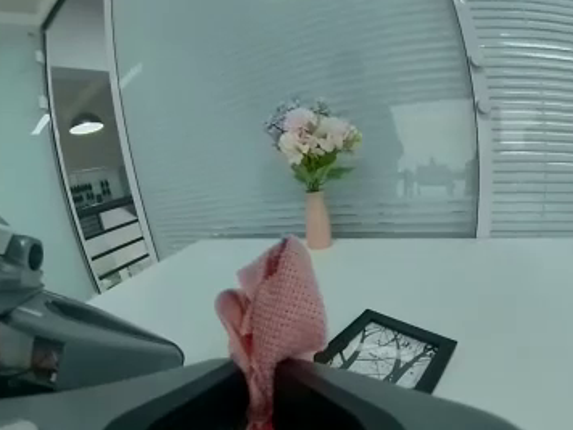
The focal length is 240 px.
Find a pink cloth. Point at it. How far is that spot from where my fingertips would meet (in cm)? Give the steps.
Where the fingertips would meet: pixel (246, 352), depth ≈ 10.7 cm
Pink cloth: pixel (271, 310), depth ≈ 10.3 cm
Forward = object depth - fingertip depth = 10.3 - 10.7 = -0.4 cm
Right of the fingertips ≈ 1.1 cm
Down from the fingertips ≈ -2.2 cm
Distance = sqrt(forward^2 + right^2 + down^2) = sqrt((-0.4)^2 + 1.1^2 + (-2.2)^2) = 2.5 cm
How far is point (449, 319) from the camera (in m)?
0.242
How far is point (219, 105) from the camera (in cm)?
62.4
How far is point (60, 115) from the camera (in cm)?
132.9
